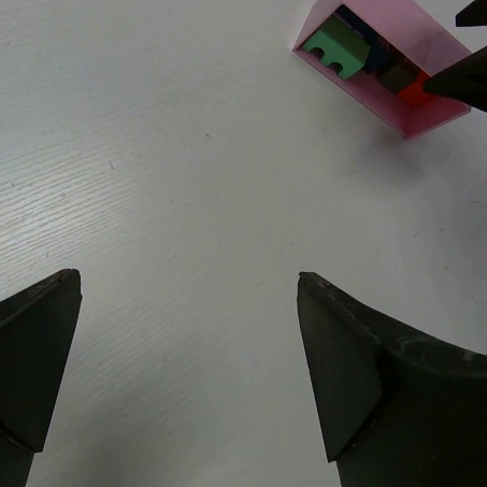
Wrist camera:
<question>Suppose the robot wants the green notched block at (342,45) to leave its view as fast as possible. Should it rotate the camera left or right?</question>
<answer>left</answer>
<question>If I flick the green notched block at (342,45) sideways toward whichever left-or-right border of the image is closest, does it go left or right?</question>
<answer>right</answer>
